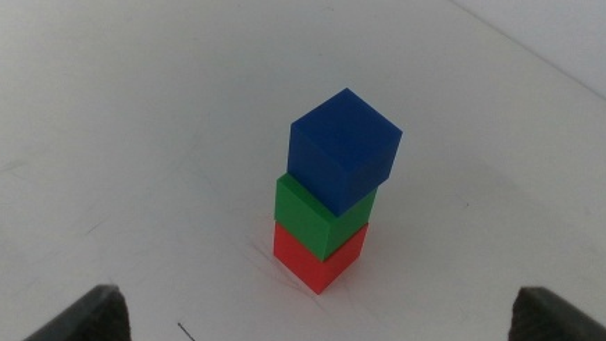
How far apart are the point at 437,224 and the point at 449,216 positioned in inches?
0.57

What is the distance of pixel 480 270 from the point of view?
1.676 ft

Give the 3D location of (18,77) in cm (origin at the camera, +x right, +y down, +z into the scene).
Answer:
(-26.6, -8.7, 58.4)

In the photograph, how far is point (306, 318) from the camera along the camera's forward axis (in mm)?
475

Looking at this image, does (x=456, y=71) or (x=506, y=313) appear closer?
(x=506, y=313)

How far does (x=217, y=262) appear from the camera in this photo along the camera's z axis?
0.49 metres

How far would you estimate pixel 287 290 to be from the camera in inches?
19.14

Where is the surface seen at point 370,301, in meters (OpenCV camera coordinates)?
(0.052, 0.100, 0.487)

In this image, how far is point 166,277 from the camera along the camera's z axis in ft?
1.59

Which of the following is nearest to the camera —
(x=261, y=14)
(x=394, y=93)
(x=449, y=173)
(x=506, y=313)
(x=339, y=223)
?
(x=339, y=223)

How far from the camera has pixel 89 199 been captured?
0.52 meters

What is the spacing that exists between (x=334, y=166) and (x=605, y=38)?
0.39 m

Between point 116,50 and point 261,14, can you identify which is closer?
point 116,50

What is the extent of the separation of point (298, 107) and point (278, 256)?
156mm

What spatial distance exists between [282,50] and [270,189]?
163mm

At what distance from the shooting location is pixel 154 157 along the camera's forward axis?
0.55 metres

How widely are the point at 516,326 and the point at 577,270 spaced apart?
444 mm

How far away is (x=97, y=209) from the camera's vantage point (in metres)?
0.51

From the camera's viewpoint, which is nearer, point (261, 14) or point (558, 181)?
point (558, 181)

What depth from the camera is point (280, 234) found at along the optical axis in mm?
471

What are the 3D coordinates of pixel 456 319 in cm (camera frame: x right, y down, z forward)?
(11.7, 11.3, 48.5)

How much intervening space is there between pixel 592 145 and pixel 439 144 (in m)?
0.14

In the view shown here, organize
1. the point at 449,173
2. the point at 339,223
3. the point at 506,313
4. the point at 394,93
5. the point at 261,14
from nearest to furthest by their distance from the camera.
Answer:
the point at 339,223 → the point at 506,313 → the point at 449,173 → the point at 394,93 → the point at 261,14
